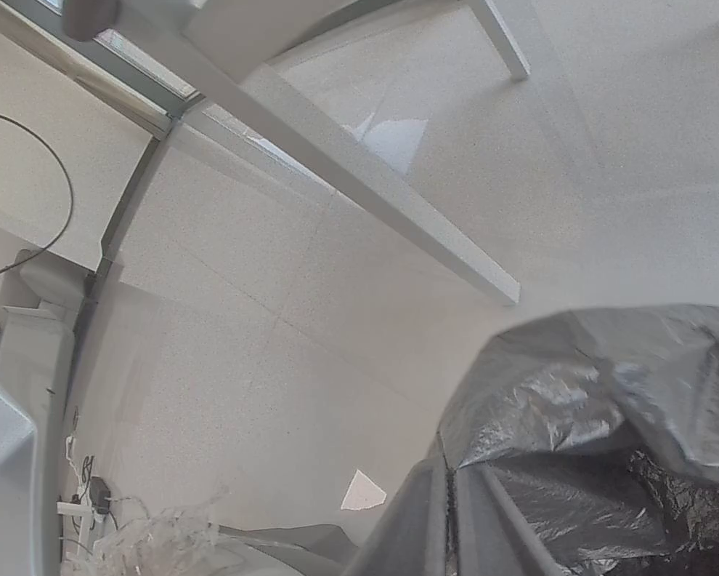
Looking through the camera, the point at (290,446) is about 59.7 centimetres away.
Given the point at (149,158) and the point at (241,416), the farther one from the lens is the point at (149,158).
Relative to the camera, the point at (500,103) sits at a depth of 52.6 centimetres.
The point at (286,353) and the point at (241,416) are 17.1 centimetres apart.
